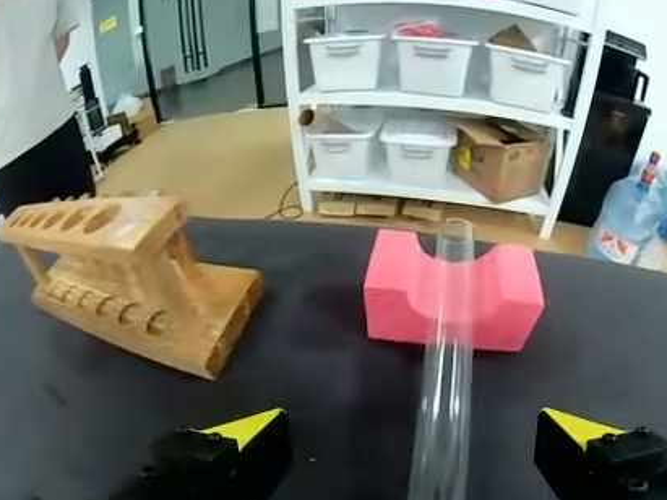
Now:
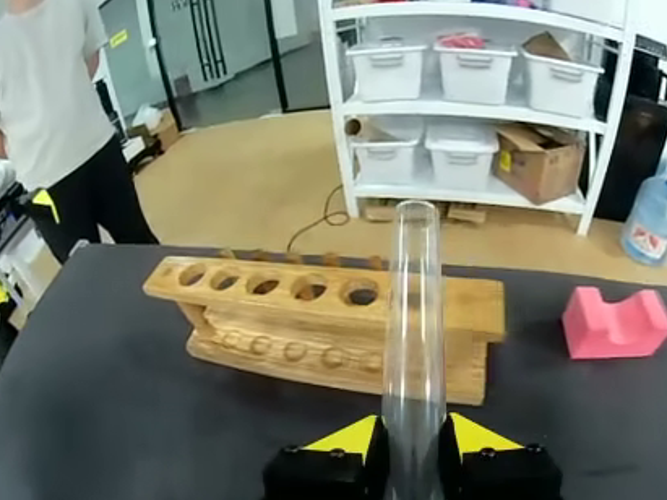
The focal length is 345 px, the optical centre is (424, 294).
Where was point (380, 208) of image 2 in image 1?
[334, 203]
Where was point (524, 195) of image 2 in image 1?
[483, 193]
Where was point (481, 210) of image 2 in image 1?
[437, 208]
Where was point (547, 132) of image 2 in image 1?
[510, 128]
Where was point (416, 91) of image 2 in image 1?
[373, 82]
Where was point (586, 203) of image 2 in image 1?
[550, 204]
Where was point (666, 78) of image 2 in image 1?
[643, 78]
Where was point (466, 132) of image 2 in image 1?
[425, 126]
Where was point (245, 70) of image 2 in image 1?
[230, 65]
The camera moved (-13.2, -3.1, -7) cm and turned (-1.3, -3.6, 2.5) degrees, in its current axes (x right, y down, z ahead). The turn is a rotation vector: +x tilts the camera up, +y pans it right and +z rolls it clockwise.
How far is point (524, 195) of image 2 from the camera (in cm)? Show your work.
Same point in image 1: (483, 193)
Lens distortion: too large to triangulate
Estimated depth ≈ 144.5 cm
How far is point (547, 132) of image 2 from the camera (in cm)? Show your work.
Same point in image 1: (510, 128)
Lens distortion: too large to triangulate
Estimated depth ≈ 134.9 cm
